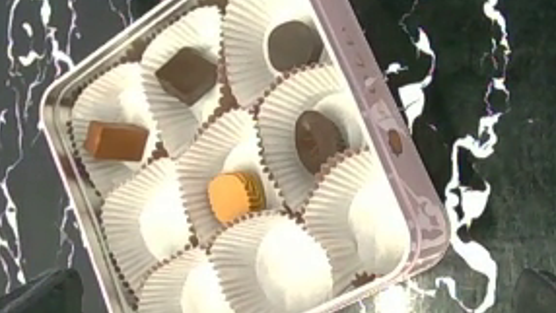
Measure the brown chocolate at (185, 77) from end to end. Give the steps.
Real size ≈ 2.9 cm
Edges: (170, 93), (205, 57)
Apparent size = √((205 - 170)² + (93 - 57)²) = 50 px
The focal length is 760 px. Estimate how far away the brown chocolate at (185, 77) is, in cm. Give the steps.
Depth = focal length × real size / apparent size = 760 × 2.9 / 50 = 44.1 cm
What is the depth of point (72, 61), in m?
0.508
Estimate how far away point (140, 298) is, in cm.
43.6
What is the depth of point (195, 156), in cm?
42.0
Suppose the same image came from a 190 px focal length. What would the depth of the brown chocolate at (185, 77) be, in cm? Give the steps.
Depth = focal length × real size / apparent size = 190 × 2.9 / 50 = 11.0 cm
